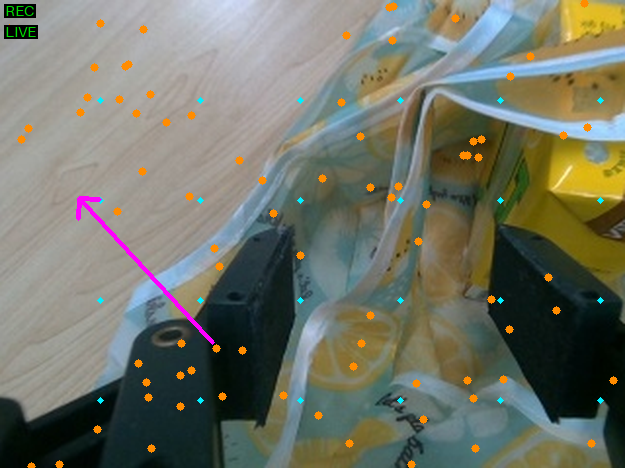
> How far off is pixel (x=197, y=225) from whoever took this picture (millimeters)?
approx. 225mm
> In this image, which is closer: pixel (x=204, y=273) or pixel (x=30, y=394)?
pixel (x=204, y=273)
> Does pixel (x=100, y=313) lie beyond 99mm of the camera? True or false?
true
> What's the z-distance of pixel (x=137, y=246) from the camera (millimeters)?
approx. 225mm
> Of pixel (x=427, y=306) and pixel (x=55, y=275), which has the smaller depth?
pixel (x=427, y=306)
